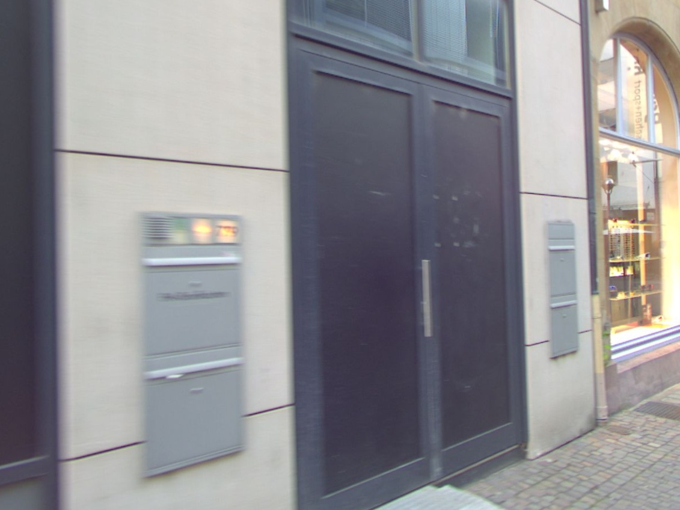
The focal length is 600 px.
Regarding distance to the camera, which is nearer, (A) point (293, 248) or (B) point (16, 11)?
(B) point (16, 11)

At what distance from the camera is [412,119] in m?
3.29

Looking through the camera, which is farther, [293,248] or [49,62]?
[293,248]

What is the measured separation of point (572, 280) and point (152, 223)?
3.26 m

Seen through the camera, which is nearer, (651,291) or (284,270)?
(284,270)

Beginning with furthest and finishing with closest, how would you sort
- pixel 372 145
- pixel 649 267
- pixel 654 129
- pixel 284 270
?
pixel 649 267 > pixel 654 129 > pixel 372 145 > pixel 284 270

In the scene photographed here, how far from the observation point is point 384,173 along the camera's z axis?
315cm

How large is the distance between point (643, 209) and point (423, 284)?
224 inches

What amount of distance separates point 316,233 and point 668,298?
6.47m

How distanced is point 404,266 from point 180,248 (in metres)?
1.39

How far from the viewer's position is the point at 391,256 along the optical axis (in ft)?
10.3

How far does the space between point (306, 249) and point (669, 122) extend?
668cm

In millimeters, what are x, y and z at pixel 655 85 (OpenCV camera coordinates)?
(3996, -2069, 7434)

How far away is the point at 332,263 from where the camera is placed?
2.91 m

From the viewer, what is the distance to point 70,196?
6.78ft

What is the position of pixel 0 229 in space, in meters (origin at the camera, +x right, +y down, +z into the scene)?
(-1.10, -0.08, 1.94)

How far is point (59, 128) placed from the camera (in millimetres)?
2051

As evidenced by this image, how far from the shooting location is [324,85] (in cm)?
286

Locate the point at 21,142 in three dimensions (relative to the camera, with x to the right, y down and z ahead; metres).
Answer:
(-1.05, -0.36, 1.97)

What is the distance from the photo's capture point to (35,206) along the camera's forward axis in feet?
6.59

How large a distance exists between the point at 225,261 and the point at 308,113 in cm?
82

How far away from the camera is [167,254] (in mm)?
2295

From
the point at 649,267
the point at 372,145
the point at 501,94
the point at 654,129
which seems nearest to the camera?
the point at 372,145
